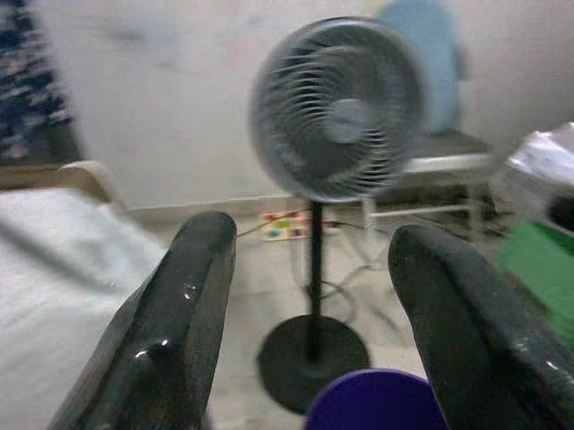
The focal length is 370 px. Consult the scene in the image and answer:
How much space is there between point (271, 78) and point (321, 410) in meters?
0.51

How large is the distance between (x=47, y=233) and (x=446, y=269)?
0.703ft

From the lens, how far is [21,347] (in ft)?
0.53

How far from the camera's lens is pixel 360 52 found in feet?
1.67

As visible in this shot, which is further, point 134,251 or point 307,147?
point 307,147

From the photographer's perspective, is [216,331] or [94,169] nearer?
[216,331]

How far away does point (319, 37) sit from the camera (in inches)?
19.23

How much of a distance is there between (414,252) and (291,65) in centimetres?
45.9

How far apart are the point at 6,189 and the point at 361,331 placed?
950mm

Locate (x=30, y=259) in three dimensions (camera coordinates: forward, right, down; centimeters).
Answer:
(19.4, -14.0, 2.4)

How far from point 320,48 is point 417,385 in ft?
1.81

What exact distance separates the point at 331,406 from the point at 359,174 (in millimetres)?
383

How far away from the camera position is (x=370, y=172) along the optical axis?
0.57 m

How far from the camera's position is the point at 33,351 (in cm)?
16.4

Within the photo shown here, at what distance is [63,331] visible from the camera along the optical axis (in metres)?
0.18

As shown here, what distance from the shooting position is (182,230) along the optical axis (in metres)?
0.09

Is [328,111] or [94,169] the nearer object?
[94,169]

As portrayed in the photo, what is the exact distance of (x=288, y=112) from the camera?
520mm

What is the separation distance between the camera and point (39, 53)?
37.42 inches

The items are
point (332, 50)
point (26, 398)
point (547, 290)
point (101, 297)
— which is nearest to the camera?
point (26, 398)

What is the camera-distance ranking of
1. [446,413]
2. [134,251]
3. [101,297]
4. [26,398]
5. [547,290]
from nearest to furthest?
[446,413] < [26,398] < [101,297] < [134,251] < [547,290]

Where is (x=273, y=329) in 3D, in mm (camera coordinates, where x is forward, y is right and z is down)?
(1039, -47, 330)

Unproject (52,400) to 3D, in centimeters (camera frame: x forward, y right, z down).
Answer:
(16.7, -11.0, 8.7)
